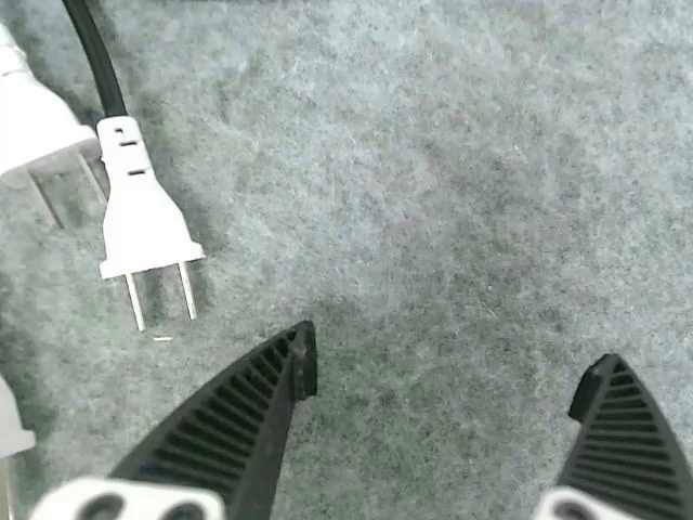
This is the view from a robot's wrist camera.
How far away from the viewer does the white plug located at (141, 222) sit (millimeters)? 127 millimeters.
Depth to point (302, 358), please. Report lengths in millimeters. 114 millimeters.
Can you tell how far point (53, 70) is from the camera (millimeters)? 137 millimeters.
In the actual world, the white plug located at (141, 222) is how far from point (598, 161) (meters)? 0.15 meters.
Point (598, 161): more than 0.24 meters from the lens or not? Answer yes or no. No.
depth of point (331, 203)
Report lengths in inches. 6 inches.
